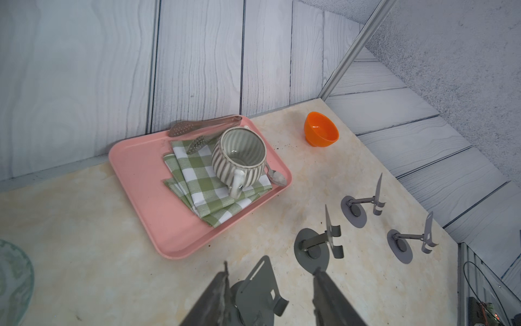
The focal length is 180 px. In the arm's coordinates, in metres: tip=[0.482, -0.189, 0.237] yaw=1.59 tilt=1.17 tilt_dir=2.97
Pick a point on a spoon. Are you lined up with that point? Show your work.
Spoon: at (275, 175)
Spot straight below the gripper: (204, 307)
Error right in the image ~ 0.109 m
Error up in the image ~ 0.233 m
Image right, in the arm's axes = (cos(yaw), sin(yaw)) = (cos(1.59), sin(1.59)) = (-0.019, 1.000)
Image up, in the arm's axes = (-sin(yaw), cos(yaw)) = (-1.000, -0.019)
Move = error right * image right + error up * image up = 0.109 * (-0.019, 1.000) + 0.233 * (-1.000, -0.019) = (-0.235, 0.105) m
Goal = tip + move = (0.482, -0.189) + (-0.235, 0.105) = (0.247, -0.084) m
Distance to move = sqrt((-0.235)**2 + 0.105**2) = 0.257 m
Lined up (within 0.02 m)? 0.257 >= 0.02, so no
